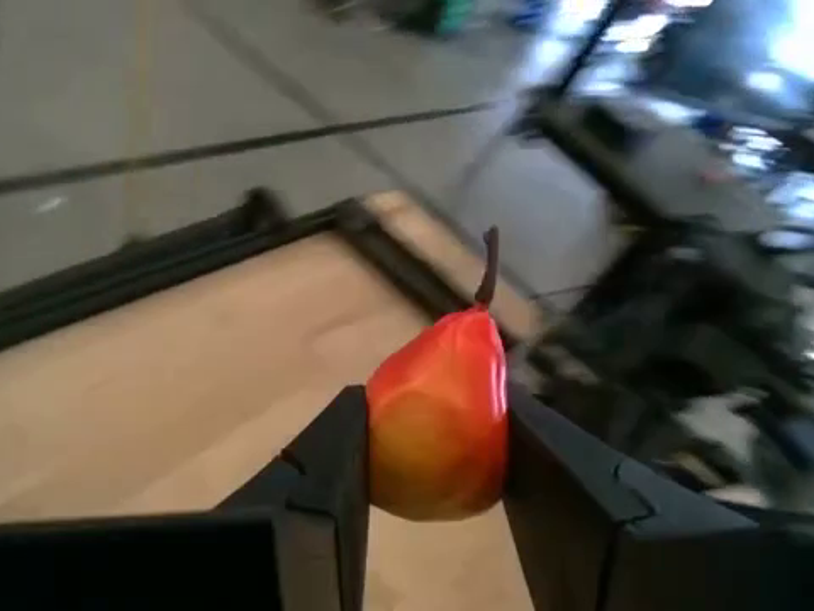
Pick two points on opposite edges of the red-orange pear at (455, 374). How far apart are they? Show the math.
Real span ~ 2.4 cm
Edges: (371, 377), (506, 373)
Span in the image = sqrt((506 - 371)**2 + (377 - 373)**2) = 135 px
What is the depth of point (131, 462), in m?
0.410
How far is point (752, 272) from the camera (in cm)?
41.2
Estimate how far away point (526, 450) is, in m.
0.085
